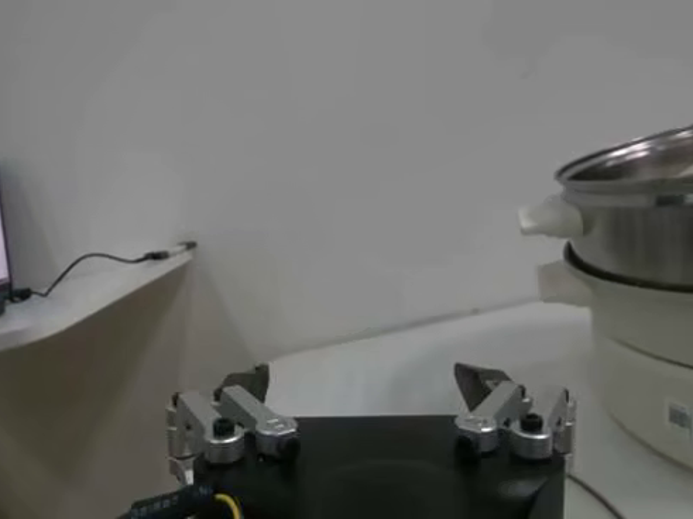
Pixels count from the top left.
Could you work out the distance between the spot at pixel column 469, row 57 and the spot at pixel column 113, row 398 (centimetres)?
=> 83.6 centimetres
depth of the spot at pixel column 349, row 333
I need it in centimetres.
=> 76.4 centimetres
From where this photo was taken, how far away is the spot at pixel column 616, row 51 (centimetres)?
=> 61.8 centimetres
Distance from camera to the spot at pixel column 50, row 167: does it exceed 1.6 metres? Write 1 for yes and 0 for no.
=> 0
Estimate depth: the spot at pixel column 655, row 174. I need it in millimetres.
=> 461 millimetres
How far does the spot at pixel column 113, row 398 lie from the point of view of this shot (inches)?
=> 33.5 inches
